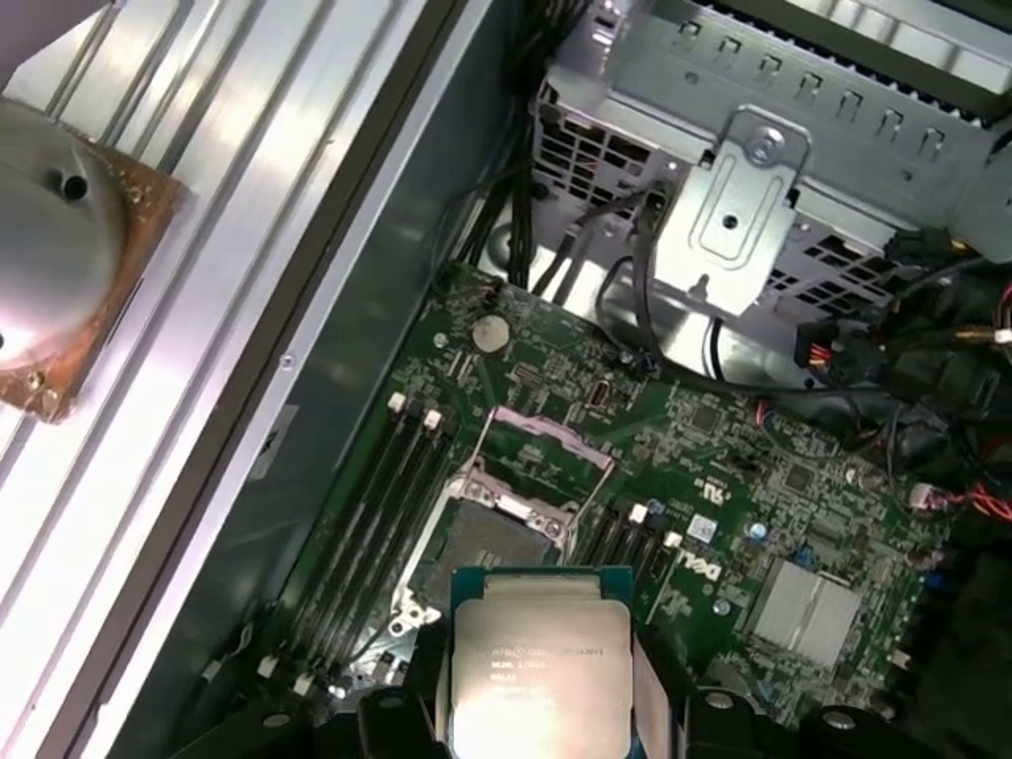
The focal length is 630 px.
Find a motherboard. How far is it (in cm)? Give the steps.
Pixel: (517, 446)
Opposite edges: (348, 454), (881, 692)
Size in pixels = √((881 − 348)² + (692 − 454)²) = 584 px
Actual size ≈ 30.4 cm
Depth = focal length × actual size / size in pixels = 630 × 30.4 / 584 = 32.8 cm
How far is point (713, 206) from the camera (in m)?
0.262
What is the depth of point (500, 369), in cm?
33.9
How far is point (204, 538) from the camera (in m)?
0.184
